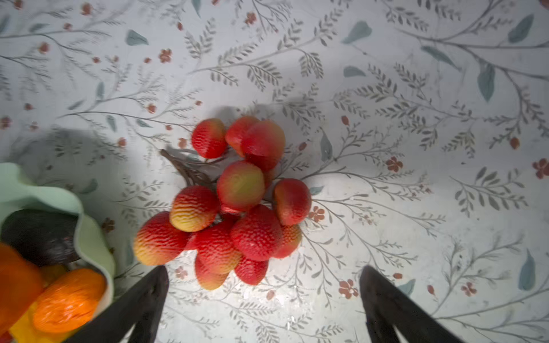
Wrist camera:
How far ahead of your fingertips is the pale green fruit bowl @ column 98, row 257, counting only the way the gripper faces?
The forward distance from the fingertips along the tool axis to the pale green fruit bowl @ column 98, row 257 is 5.9 centimetres.

Left/right offset of the dark avocado @ column 37, row 231 with respect to the end effector?
The left/right displacement of the dark avocado @ column 37, row 231 relative to the tool tip is 21.9 centimetres left.

Does the pale green fruit bowl @ column 98, row 257 appear on the right-hand side relative to the gripper? Reply YES or NO.
NO

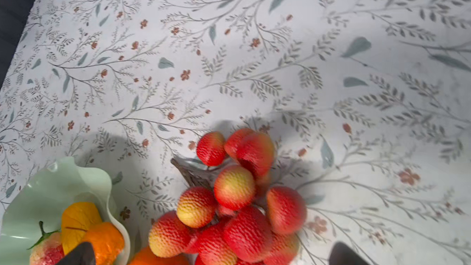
How far ahead of your fingertips is the pale green fruit bowl @ column 65, row 184, counting only the way the gripper faces?
The forward distance from the fingertips along the tool axis to the pale green fruit bowl @ column 65, row 184 is 19.9 centimetres.

Left/right offset of the red-green strawberry-like fruit @ column 247, row 232 with respect to the end effector?
The left/right displacement of the red-green strawberry-like fruit @ column 247, row 232 relative to the tool tip is 2.8 centimetres right.

Does the orange @ column 81, row 216 appear on the right-hand side relative to the gripper? Reply YES or NO.
NO

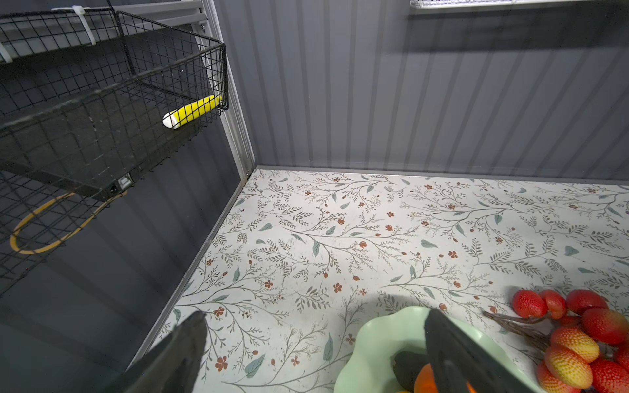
How far ahead of your fingertips is the red-green strawberry-like fruit @ column 566, row 364, counting only the way the gripper faces?
The forward distance from the fingertips along the tool axis to the red-green strawberry-like fruit @ column 566, row 364 is 7.8 centimetres.

Left/right offset of the pale green fruit bowl @ column 390, row 334 with respect to the end effector?
The left/right displacement of the pale green fruit bowl @ column 390, row 334 relative to the tool tip is 10.3 centimetres right.

Does the red-green strawberry-like fruit @ column 566, row 364 appear on the right-hand side relative to the gripper? Reply YES or NO.
YES

